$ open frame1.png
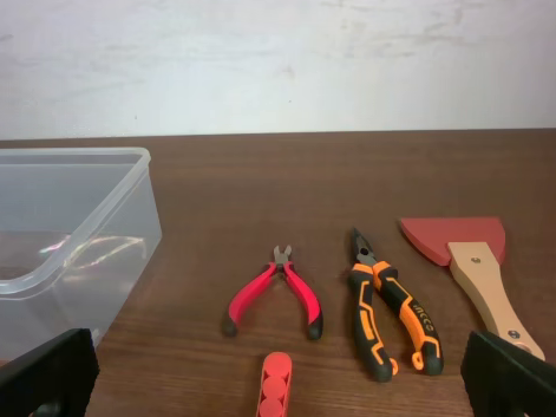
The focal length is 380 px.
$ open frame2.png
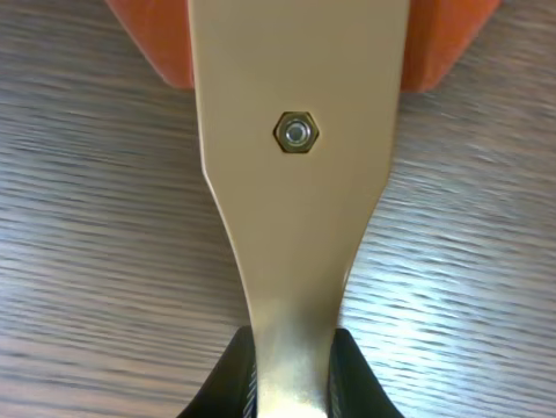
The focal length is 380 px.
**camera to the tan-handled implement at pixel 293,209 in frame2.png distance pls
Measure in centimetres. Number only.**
6.9

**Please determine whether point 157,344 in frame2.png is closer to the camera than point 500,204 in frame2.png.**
no

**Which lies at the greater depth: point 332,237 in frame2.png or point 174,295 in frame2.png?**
point 174,295 in frame2.png

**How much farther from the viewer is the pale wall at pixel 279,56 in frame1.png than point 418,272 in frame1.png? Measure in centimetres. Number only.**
22.7

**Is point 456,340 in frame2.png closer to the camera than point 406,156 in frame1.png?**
yes

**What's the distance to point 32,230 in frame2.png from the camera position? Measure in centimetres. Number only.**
9.7

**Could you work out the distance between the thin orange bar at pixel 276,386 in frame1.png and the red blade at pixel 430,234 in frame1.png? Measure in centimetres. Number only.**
21.3

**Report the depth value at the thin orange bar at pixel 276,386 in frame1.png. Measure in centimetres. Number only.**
23.9

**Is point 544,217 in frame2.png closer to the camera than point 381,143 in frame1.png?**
yes

